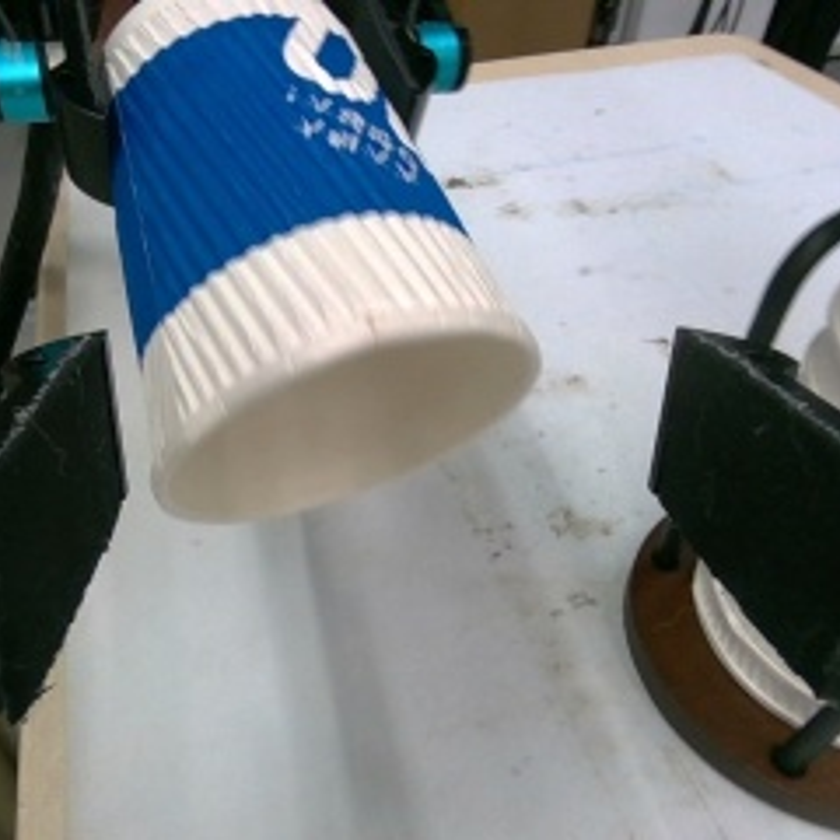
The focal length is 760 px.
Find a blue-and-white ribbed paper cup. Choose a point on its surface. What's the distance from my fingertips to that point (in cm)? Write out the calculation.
Where the fingertips would meet: pixel (389, 463), depth ≈ 11.2 cm
Blue-and-white ribbed paper cup: pixel (337, 344), depth ≈ 10.3 cm
Ahead = object depth − fingertip depth = 10.3 − 11.2 = -0.9 cm
Right of the fingertips ≈ -0.8 cm
Down from the fingertips ≈ -1.7 cm
Total distance = √(ahead² + right² + down²) = √((-0.9)² + (-0.8)² + (-1.7)²) = 2.1 cm
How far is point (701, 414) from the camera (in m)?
0.10
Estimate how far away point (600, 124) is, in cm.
49.7
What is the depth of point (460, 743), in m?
0.21
